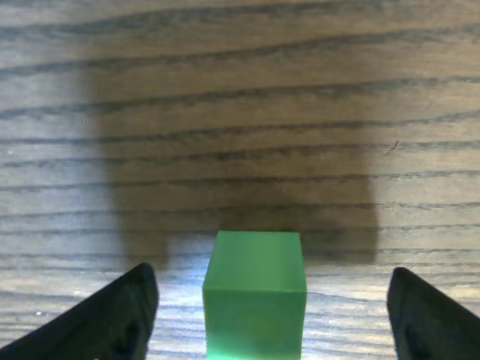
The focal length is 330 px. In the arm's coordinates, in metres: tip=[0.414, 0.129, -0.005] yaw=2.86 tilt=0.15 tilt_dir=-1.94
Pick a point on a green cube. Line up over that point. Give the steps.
Green cube: pixel (255, 285)
Where the gripper would land: (271, 283)
Offset right in the image ~ -0.005 m
Offset up in the image ~ 0.009 m
Image right, in the arm's axes = (cos(yaw), sin(yaw)) = (cos(2.86), sin(2.86)) = (-0.961, 0.278)
Image up, in the arm's axes = (-sin(yaw), cos(yaw)) = (-0.278, -0.961)
Move = offset right * image right + offset up * image up = -0.005 * (-0.961, 0.278) + 0.009 * (-0.278, -0.961) = (0.002, -0.010) m
New position = tip + move = (0.414, 0.129) + (0.002, -0.010) = (0.416, 0.119) m
Distance to move = sqrt(0.002**2 + (-0.010)**2) = 0.010 m
Already lined up (within 0.02 m)? 0.010 < 0.02, so yes
